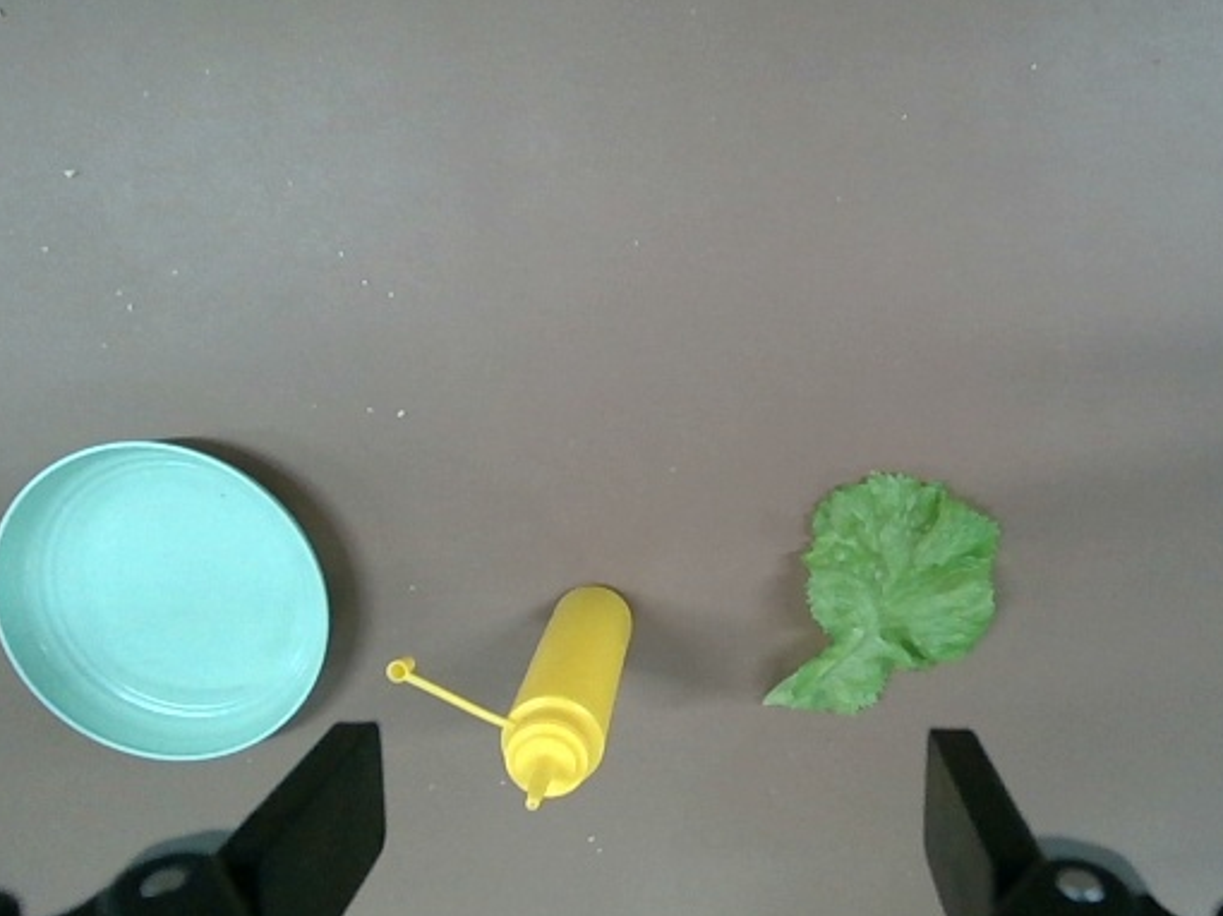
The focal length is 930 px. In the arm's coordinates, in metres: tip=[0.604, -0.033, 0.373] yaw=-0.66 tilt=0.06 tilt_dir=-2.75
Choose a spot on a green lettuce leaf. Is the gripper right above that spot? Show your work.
Green lettuce leaf: pixel (905, 583)
Where the gripper would land: (719, 405)
Error right in the image ≈ 0.107 m
Error up in the image ≈ -0.105 m
Image right, in the arm's axes = (cos(yaw), sin(yaw)) = (cos(-0.66), sin(-0.66)) = (0.790, -0.613)
Image up, in the arm's axes = (-sin(yaw), cos(yaw)) = (0.613, 0.790)
Move = error right × image right + error up × image up = 0.107 × (0.790, -0.613) + (-0.105) × (0.613, 0.790) = (0.020, -0.149) m
Target = tip + move = (0.604, -0.033) + (0.020, -0.149) = (0.624, -0.182) m
Distance to move = √(0.020² + (-0.149)²) = 0.150 m
Lined up (within 0.02 m)? 0.150 ≥ 0.02, so no
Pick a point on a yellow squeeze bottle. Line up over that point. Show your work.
Yellow squeeze bottle: pixel (571, 682)
Where the gripper would land: (719, 405)
Error right in the image ≈ -0.069 m
Error up in the image ≈ -0.114 m
Image right, in the arm's axes = (cos(yaw), sin(yaw)) = (cos(-0.66), sin(-0.66)) = (0.790, -0.613)
Image up, in the arm's axes = (-sin(yaw), cos(yaw)) = (0.613, 0.790)
Move = error right × image right + error up × image up = -0.069 × (0.790, -0.613) + (-0.114) × (0.613, 0.790) = (-0.124, -0.048) m
Target = tip + move = (0.604, -0.033) + (-0.124, -0.048) = (0.480, -0.081) m
Distance to move = √((-0.124)² + (-0.048)²) = 0.133 m
Lined up already (within 0.02 m)? 0.133 ≥ 0.02, so no
